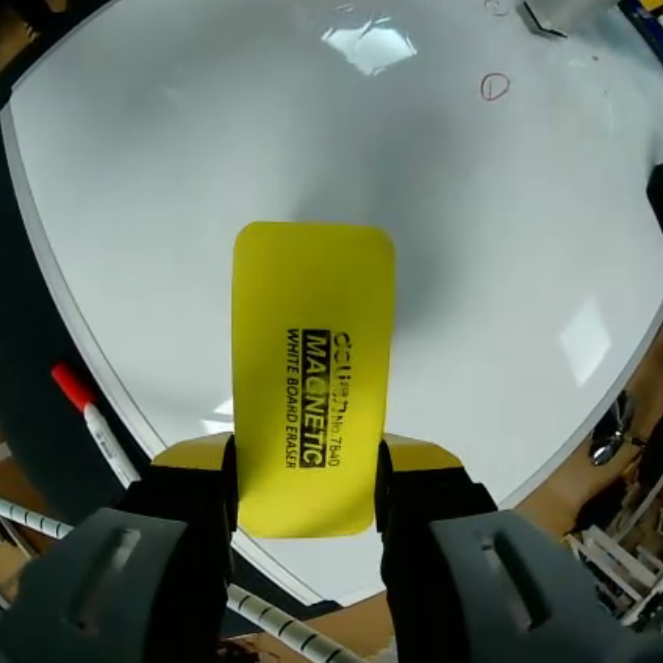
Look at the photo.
Camera distance of the yellow eraser at (315, 283)? (Unit: inches) Round it. 4 inches
What depth does the camera see the marker at (74, 390) at? (Unit: inches) Round it. 7 inches
is the yellow eraser at (315, 283) over 1 inch wide
True or false? True
